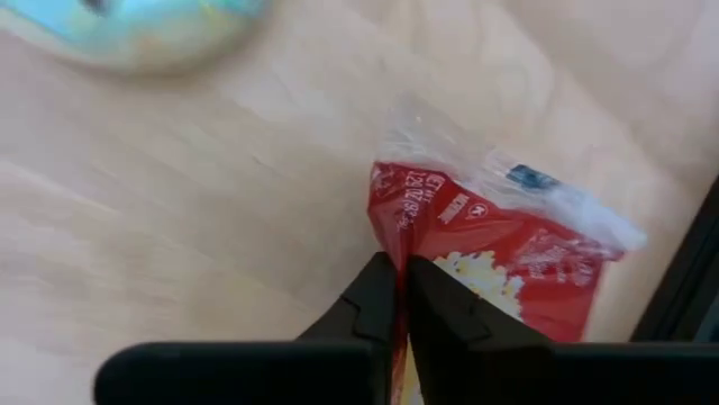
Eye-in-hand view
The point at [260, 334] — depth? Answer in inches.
Approx. 5.0 inches.
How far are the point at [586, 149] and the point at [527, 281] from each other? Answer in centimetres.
Approx. 6.5 centimetres.
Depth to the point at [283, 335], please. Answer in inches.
Approx. 5.1 inches.
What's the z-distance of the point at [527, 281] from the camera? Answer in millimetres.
Approx. 131 millimetres.
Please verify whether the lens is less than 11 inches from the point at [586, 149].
Yes.
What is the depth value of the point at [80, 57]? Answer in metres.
Approx. 0.111 metres.
